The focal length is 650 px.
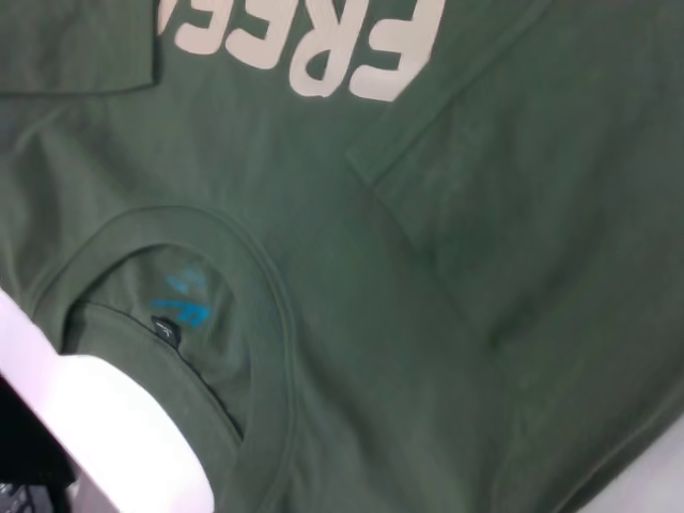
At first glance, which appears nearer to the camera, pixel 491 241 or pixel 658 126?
pixel 658 126

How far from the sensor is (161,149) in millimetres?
341

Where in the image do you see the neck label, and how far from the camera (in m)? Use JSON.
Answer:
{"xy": [170, 325], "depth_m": 0.317}

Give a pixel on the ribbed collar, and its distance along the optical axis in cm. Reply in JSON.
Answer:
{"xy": [266, 321], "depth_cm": 28.3}

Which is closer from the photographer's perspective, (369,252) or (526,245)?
(526,245)

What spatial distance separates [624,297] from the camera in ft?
0.713

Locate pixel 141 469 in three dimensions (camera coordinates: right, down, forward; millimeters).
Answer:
(-100, 102, 316)

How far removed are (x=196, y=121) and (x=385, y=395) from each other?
172 mm

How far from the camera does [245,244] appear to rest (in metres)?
0.296

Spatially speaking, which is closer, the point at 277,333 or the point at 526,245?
the point at 526,245

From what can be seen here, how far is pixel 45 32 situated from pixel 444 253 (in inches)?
11.62

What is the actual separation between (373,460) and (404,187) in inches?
4.22

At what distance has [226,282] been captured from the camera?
29.9 centimetres

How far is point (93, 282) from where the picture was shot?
349mm

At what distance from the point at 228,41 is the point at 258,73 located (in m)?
0.028

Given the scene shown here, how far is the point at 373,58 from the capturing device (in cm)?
27.0

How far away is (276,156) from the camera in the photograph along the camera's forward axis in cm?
29.6

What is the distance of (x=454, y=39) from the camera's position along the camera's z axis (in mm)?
249

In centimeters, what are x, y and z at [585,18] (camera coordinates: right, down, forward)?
(8.0, -8.1, 22.0)
